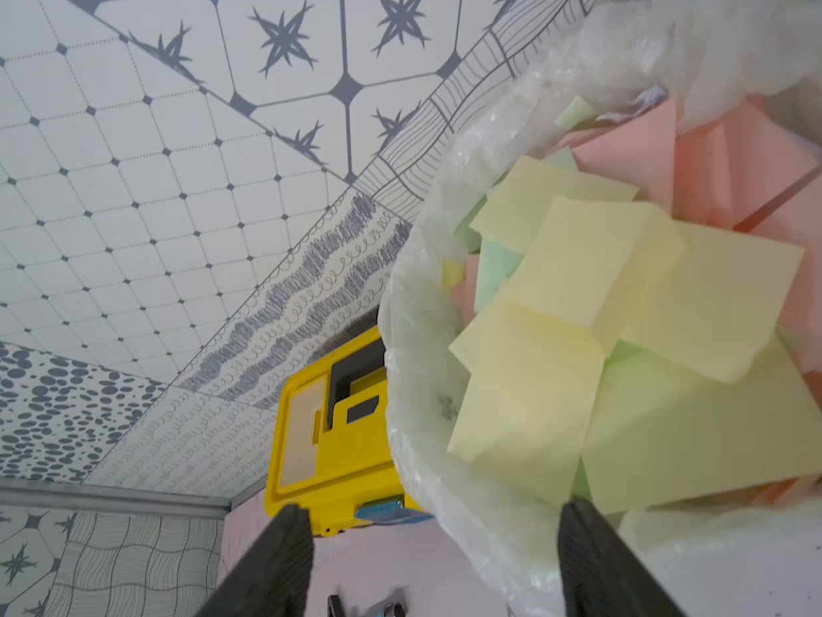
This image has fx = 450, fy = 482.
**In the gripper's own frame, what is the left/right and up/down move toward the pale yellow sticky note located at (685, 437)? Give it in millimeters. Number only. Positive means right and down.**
(87, 28)

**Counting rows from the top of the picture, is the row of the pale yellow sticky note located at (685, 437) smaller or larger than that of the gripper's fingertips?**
smaller

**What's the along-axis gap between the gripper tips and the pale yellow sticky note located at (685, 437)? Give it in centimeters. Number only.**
5.2

